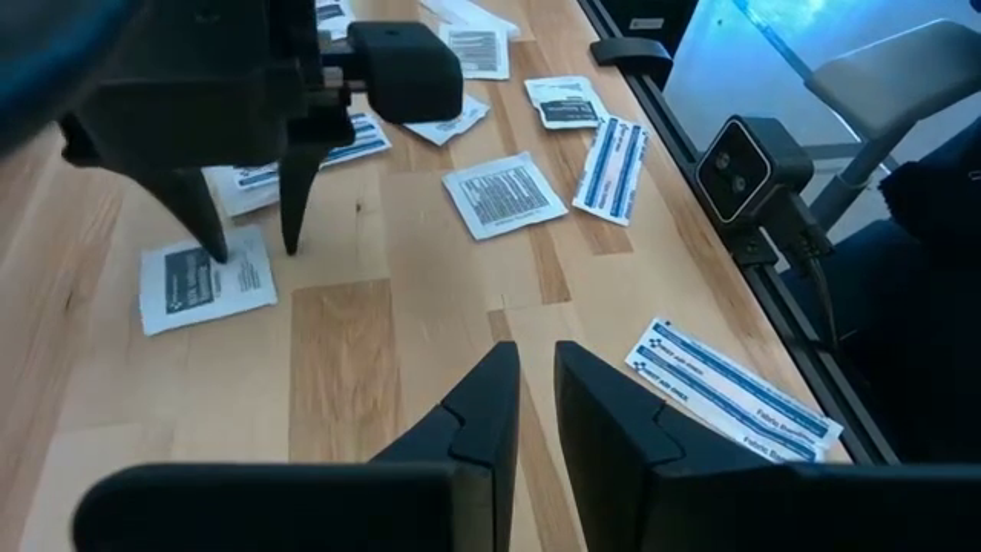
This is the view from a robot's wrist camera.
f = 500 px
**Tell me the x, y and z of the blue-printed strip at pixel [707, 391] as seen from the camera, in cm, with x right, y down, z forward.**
(9.7, 5.0, 22.5)

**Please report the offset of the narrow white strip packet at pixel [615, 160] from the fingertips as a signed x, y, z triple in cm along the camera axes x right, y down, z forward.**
(6.5, -9.4, 19.9)

